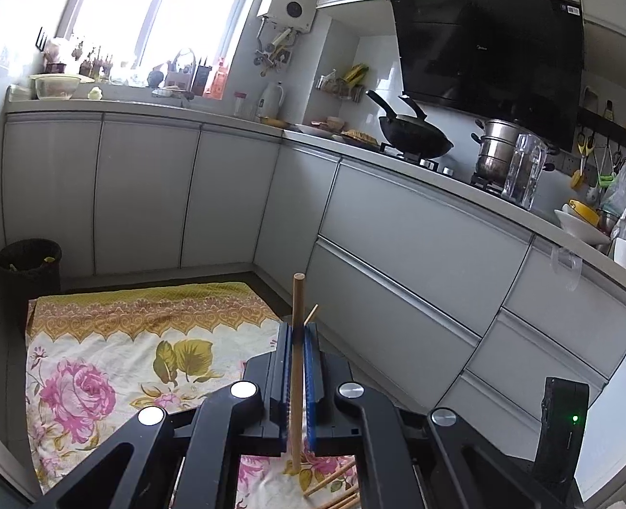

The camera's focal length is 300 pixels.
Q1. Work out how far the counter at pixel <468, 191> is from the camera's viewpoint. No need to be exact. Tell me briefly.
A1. The counter at pixel <468, 191> sits 0.73 meters from the camera.

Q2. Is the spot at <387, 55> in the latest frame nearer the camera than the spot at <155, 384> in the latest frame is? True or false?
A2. False

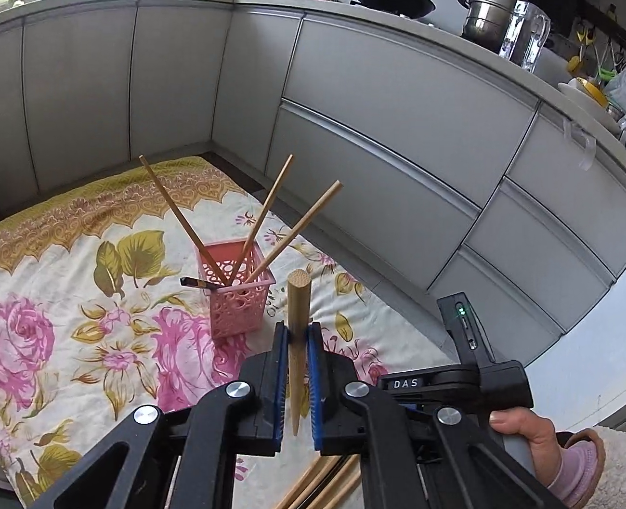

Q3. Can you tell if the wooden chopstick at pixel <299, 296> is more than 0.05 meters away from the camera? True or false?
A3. True

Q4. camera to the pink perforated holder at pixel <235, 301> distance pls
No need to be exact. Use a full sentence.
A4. The pink perforated holder at pixel <235, 301> sits 0.32 meters from the camera.

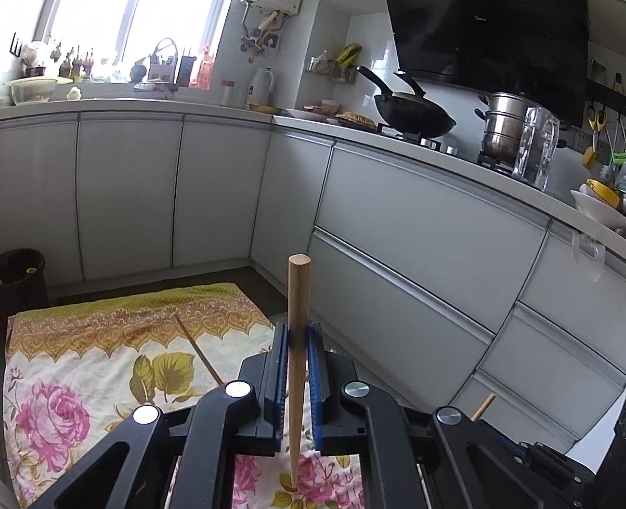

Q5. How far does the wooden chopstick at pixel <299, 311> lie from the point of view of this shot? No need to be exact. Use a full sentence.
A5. In camera coordinates, the wooden chopstick at pixel <299, 311> has a depth of 0.12 meters.

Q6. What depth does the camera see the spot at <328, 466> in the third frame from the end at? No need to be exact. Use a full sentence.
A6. Along the camera's viewing axis, the spot at <328, 466> in the third frame from the end is 0.39 meters out.

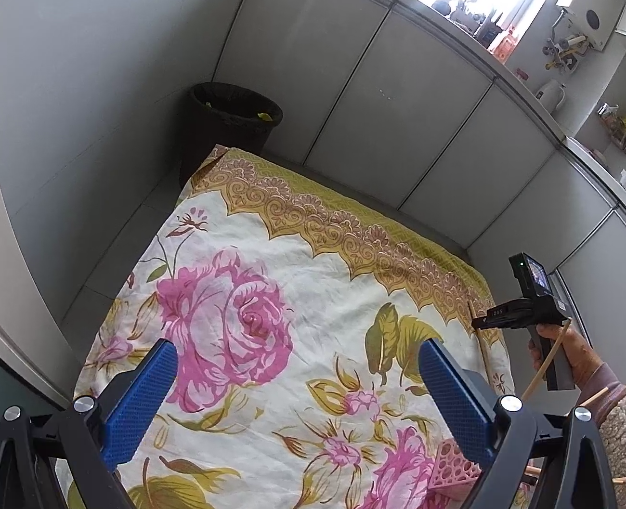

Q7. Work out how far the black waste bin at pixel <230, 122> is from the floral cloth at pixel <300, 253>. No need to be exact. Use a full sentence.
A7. The estimated distance from the floral cloth at pixel <300, 253> to the black waste bin at pixel <230, 122> is 0.41 meters.

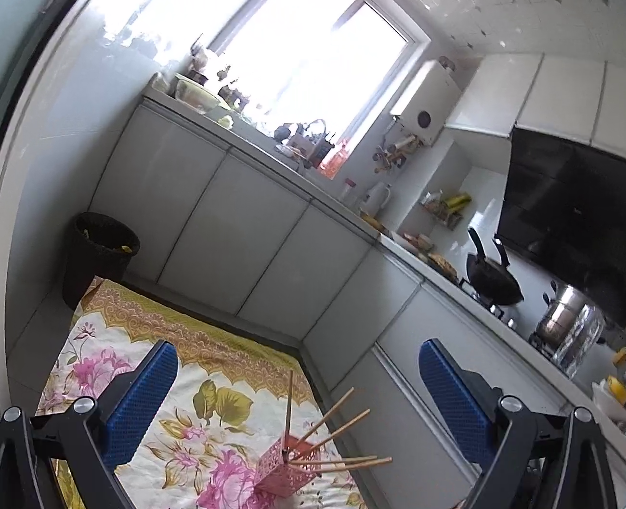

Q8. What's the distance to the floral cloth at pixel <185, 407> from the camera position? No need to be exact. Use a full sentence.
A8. Looking through the camera, the floral cloth at pixel <185, 407> is about 0.46 meters away.

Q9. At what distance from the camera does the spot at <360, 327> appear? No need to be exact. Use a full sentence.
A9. In camera coordinates, the spot at <360, 327> has a depth of 1.26 meters.

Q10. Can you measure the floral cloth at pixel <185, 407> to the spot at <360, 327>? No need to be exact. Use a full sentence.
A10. The distance of the floral cloth at pixel <185, 407> from the spot at <360, 327> is about 0.92 meters.

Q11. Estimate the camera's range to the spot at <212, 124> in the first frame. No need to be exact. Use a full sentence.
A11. The spot at <212, 124> in the first frame appears at a camera distance of 1.06 meters.

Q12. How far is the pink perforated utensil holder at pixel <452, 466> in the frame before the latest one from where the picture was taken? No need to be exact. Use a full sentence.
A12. The camera is separated from the pink perforated utensil holder at pixel <452, 466> in the frame before the latest one by 0.23 meters.

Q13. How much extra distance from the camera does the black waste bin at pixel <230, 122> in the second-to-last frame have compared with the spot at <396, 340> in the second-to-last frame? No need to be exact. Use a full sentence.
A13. The black waste bin at pixel <230, 122> in the second-to-last frame sits deeper in the scene than the spot at <396, 340> in the second-to-last frame, by 0.24 meters.

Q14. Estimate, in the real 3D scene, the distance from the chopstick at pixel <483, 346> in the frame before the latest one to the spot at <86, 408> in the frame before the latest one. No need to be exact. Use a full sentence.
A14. A straight line from the chopstick at pixel <483, 346> in the frame before the latest one to the spot at <86, 408> in the frame before the latest one would be 0.54 meters long.

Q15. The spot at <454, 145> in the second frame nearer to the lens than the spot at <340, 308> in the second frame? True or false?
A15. False

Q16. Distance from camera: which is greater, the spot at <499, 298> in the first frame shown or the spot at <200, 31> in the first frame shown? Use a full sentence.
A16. Of the pair the spot at <499, 298> in the first frame shown and the spot at <200, 31> in the first frame shown, the one farther out is the spot at <200, 31> in the first frame shown.

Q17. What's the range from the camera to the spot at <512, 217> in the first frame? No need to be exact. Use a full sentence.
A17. The camera depth at the spot at <512, 217> in the first frame is 0.64 meters.

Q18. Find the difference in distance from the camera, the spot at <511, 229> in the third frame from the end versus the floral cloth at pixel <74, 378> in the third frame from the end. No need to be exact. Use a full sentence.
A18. Relative to the floral cloth at pixel <74, 378> in the third frame from the end, the spot at <511, 229> in the third frame from the end is further back by 0.24 meters.

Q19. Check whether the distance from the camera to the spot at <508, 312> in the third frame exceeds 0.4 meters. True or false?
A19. True

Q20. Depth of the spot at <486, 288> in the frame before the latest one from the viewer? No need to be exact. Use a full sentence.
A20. The spot at <486, 288> in the frame before the latest one is at a depth of 0.57 meters.

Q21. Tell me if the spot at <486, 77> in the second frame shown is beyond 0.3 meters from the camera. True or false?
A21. True

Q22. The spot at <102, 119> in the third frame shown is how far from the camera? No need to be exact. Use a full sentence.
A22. The camera's distance to the spot at <102, 119> in the third frame shown comes out to 0.73 meters.

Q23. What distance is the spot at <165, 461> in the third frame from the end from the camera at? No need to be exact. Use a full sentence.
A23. Relative to the camera, the spot at <165, 461> in the third frame from the end sits at a depth of 0.06 meters.

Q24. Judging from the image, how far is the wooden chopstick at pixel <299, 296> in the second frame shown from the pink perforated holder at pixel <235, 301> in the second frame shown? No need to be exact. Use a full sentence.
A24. In the real scene, the wooden chopstick at pixel <299, 296> in the second frame shown and the pink perforated holder at pixel <235, 301> in the second frame shown are separated by 0.22 meters, point to point.

